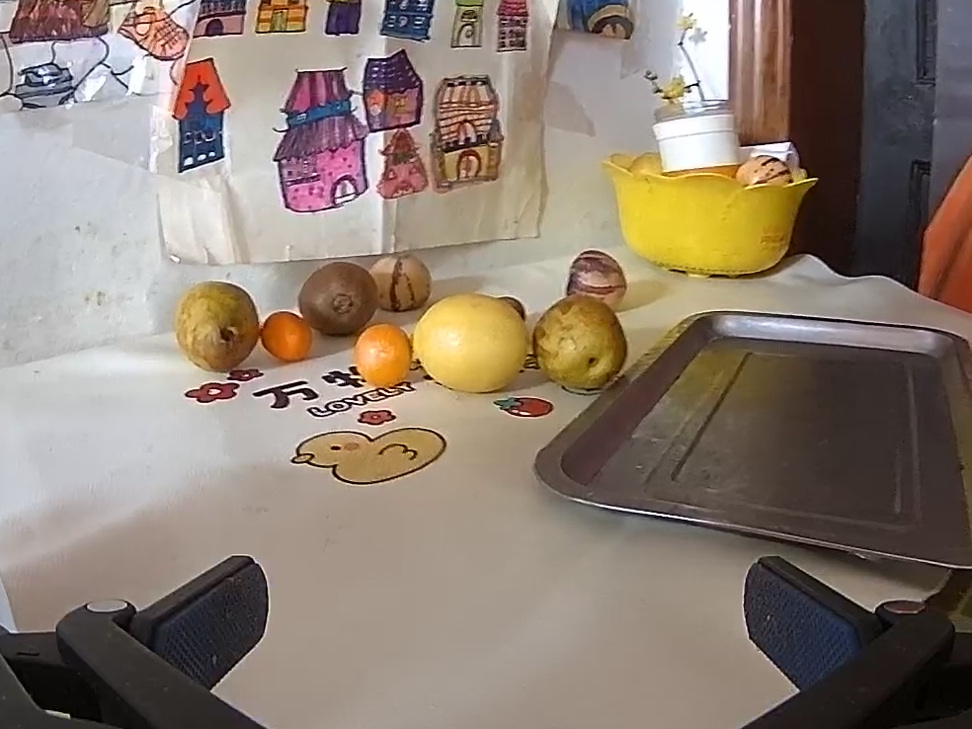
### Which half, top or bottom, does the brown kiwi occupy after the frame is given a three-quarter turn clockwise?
bottom

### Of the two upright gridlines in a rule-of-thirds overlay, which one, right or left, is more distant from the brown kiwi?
right

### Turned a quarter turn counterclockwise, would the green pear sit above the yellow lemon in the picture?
no

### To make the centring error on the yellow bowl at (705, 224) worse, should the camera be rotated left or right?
left

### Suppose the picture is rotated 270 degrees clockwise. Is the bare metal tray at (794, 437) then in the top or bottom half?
top

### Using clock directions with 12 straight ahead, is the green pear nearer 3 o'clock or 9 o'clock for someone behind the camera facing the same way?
9 o'clock

